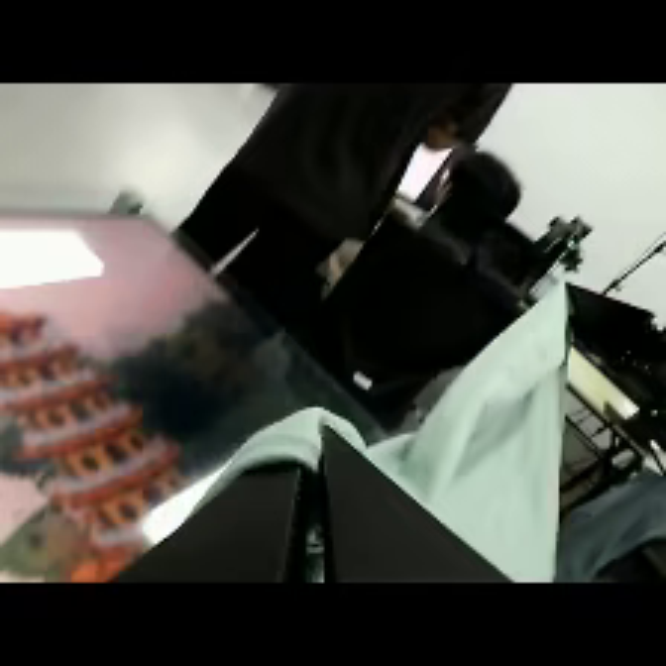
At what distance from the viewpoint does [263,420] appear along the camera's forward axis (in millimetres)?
1059

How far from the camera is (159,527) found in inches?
31.03

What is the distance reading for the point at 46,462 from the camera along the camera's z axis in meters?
0.749

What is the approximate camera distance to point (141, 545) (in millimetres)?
752

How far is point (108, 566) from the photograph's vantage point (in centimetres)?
70.7
